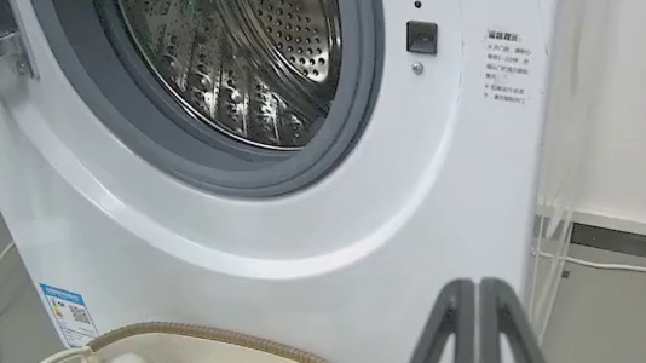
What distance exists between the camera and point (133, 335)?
27.00 inches

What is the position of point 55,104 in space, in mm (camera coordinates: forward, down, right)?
(665, -71, -255)

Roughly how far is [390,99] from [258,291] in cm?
25.4

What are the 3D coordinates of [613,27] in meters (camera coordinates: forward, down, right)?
(0.824, -0.228, 0.414)

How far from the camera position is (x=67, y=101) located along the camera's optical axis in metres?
0.654

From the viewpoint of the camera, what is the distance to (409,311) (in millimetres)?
532

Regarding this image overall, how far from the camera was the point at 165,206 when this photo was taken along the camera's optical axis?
656 mm

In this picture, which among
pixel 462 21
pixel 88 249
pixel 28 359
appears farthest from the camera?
pixel 28 359

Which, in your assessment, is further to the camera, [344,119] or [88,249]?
[88,249]

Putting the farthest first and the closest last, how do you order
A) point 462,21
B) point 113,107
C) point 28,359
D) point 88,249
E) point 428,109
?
point 28,359, point 88,249, point 113,107, point 428,109, point 462,21

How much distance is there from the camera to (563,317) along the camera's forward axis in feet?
2.765

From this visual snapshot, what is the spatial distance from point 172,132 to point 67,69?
10.3 centimetres

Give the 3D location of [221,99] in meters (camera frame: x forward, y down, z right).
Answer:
(0.632, -0.077, -0.094)

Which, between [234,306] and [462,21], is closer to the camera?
[462,21]

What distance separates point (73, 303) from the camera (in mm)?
793

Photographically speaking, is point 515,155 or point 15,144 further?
point 15,144

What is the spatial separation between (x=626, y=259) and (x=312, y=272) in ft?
2.113

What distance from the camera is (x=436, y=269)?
0.497 meters

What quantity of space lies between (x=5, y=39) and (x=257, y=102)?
0.234 m

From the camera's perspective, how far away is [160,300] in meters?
0.706

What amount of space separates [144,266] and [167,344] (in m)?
0.088

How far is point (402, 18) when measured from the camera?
0.439 meters

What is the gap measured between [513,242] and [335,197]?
0.547 feet
